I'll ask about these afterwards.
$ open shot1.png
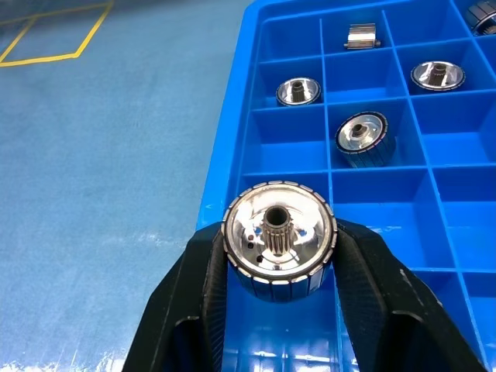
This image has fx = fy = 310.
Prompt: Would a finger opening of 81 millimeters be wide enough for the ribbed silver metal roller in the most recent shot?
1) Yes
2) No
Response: 1

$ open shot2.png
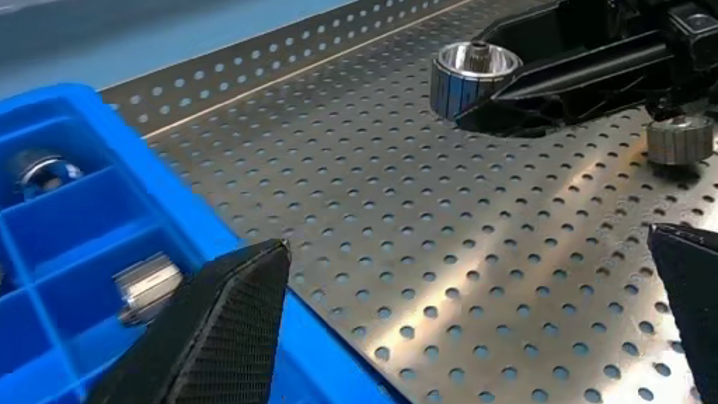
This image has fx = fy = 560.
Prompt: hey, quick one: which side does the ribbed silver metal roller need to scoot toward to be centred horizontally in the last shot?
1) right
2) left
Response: 2

